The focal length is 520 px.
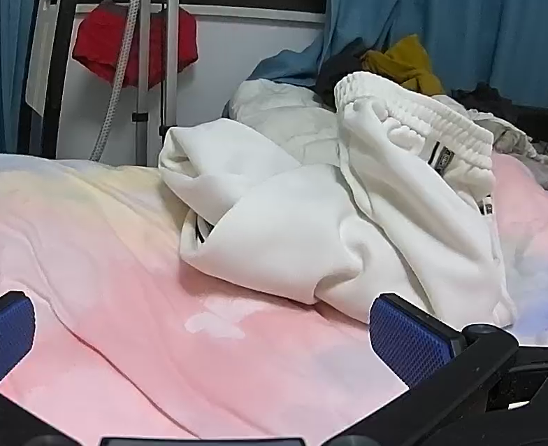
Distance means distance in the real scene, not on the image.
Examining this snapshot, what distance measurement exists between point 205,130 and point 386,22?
126.3cm

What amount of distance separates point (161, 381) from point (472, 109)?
1.386 m

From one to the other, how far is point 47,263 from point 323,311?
9.74 inches

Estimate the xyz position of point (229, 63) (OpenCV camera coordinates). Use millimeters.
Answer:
(-144, -534, 1691)

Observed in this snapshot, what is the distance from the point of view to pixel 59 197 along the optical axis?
1.794ft

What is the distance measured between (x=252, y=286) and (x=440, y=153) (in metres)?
0.269

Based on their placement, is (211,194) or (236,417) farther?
(211,194)

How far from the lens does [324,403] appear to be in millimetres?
350

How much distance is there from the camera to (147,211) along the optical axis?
571 mm

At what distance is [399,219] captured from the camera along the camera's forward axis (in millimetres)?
428

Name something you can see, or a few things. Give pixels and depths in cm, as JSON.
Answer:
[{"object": "pastel bedspread", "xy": [72, 244], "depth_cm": 46.5}, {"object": "crumpled white trousers", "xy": [345, 216], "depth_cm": 44.6}]

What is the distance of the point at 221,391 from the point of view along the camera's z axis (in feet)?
1.156

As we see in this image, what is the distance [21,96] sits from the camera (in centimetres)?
158.7

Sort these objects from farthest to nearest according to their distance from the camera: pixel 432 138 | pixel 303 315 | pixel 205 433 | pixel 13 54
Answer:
pixel 13 54
pixel 432 138
pixel 303 315
pixel 205 433

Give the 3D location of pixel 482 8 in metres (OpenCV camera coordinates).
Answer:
(0.775, -0.742, 1.655)

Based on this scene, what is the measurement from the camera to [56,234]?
1.563 feet

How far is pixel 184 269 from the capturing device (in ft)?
1.565

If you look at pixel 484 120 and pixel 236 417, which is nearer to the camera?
pixel 236 417
